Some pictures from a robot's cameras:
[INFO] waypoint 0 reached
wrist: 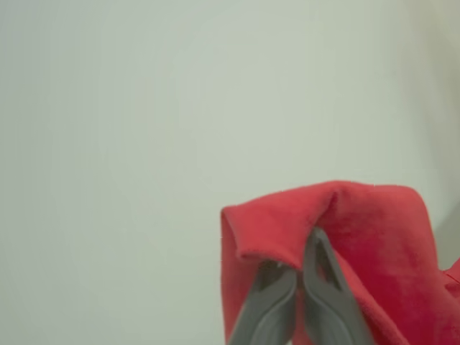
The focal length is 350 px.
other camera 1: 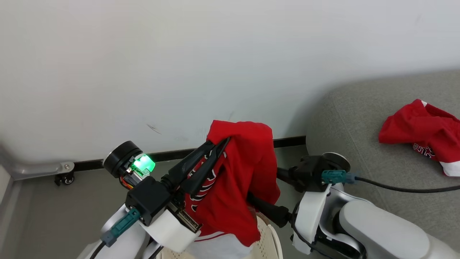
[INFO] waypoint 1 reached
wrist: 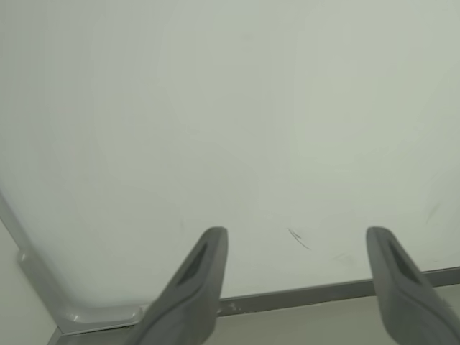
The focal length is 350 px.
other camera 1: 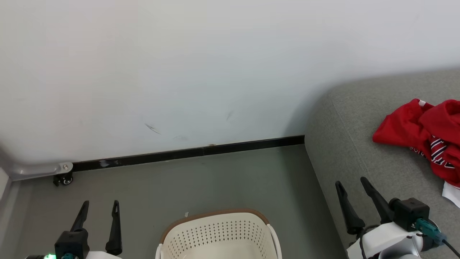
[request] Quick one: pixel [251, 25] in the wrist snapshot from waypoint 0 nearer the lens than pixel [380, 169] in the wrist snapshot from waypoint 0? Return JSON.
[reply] {"result": true}
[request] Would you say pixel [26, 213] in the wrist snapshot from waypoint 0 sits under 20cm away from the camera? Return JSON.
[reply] {"result": false}
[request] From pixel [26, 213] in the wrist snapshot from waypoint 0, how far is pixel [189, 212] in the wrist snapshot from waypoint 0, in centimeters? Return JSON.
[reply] {"result_cm": 21.6}
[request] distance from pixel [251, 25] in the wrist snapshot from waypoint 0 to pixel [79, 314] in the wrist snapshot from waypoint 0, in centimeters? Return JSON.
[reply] {"result_cm": 59.7}
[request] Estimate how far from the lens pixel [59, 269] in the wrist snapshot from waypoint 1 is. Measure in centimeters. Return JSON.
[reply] {"result_cm": 72.5}
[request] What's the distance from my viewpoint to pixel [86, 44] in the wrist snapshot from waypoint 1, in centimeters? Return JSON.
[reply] {"result_cm": 53.2}
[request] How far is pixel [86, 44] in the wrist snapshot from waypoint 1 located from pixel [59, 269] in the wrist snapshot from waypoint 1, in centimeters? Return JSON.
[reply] {"result_cm": 42.6}
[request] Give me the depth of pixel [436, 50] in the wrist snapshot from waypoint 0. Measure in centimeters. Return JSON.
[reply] {"result_cm": 117.7}
